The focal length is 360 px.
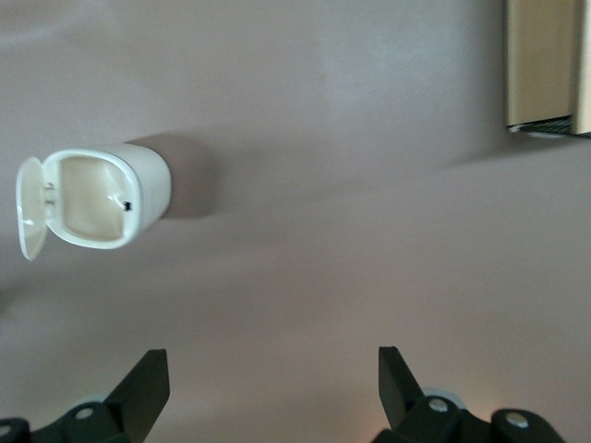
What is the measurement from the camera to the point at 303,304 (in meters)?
0.639

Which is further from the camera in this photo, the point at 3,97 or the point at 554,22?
the point at 3,97

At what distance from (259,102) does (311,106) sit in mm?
79

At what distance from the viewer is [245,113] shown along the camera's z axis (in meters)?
0.540

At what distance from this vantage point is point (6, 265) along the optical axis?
64.7cm

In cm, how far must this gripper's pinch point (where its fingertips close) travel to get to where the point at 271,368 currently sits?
58.1

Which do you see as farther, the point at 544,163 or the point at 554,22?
the point at 544,163

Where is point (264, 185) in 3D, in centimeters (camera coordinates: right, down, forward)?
(-5.7, -6.0, 57.4)

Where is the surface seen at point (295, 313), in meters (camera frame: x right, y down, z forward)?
(-0.007, 0.165, 0.645)

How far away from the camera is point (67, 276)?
0.647 meters

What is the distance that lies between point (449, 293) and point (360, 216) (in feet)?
0.696

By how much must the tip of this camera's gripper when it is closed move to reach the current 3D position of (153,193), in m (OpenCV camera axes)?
(-0.198, -0.094, 0.350)

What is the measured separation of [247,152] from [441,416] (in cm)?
50.9

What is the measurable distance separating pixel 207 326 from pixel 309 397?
250mm

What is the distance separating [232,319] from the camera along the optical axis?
0.656 meters

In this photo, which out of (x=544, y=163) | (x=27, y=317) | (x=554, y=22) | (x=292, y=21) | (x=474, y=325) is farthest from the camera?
(x=27, y=317)

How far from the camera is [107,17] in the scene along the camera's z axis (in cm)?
50.7

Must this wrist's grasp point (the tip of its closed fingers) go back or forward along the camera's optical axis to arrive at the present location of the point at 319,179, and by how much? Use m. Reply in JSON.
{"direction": "forward", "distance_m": 0.411}

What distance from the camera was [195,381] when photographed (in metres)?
0.706

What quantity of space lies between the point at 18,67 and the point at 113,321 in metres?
0.451

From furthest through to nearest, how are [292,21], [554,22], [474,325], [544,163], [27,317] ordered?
[27,317], [474,325], [544,163], [292,21], [554,22]

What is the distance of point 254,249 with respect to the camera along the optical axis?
611 mm

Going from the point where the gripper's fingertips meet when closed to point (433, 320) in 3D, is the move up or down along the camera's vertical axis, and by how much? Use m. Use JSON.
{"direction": "down", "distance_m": 0.123}

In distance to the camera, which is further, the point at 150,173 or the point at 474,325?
the point at 474,325

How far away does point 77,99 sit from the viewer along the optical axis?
1.789 feet

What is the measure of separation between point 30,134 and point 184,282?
34.5 centimetres

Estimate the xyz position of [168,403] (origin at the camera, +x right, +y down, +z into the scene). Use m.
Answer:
(-0.271, 0.375, 0.728)
